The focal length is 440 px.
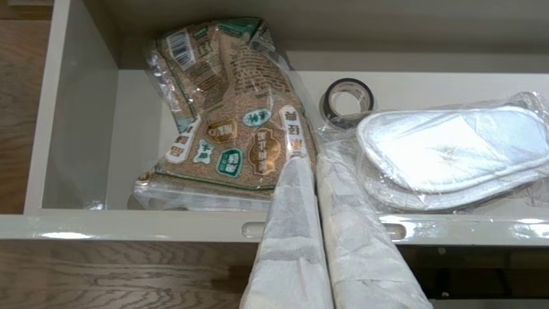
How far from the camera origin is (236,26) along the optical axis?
56.2 centimetres

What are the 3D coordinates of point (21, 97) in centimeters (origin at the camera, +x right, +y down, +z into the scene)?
(-59.7, -13.3, 104.7)

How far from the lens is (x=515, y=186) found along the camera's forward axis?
1.691ft

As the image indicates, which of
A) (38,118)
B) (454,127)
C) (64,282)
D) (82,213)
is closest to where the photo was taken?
(82,213)

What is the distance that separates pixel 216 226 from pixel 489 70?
483mm

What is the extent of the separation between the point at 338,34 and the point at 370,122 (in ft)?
0.525

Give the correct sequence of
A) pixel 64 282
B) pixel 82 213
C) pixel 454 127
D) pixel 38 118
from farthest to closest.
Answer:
pixel 64 282 > pixel 454 127 > pixel 38 118 > pixel 82 213

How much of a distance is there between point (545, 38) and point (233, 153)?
1.494 feet

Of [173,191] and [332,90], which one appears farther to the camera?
[332,90]

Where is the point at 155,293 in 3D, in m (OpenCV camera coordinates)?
(-0.249, 0.291, 0.900)

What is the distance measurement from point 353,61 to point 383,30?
0.056 m

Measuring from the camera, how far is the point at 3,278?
90.6 centimetres

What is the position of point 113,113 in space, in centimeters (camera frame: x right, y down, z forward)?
(-21.3, -5.3, 58.7)

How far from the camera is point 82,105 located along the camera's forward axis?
488 mm

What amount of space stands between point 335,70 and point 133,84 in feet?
0.906

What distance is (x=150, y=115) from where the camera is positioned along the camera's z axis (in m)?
0.594

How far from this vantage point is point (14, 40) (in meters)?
1.098

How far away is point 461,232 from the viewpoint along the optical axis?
325 mm

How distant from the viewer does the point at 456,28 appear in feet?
1.936

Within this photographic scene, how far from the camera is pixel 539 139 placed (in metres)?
0.542

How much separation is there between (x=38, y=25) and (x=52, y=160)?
2.803 ft

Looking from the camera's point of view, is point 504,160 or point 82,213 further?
point 504,160
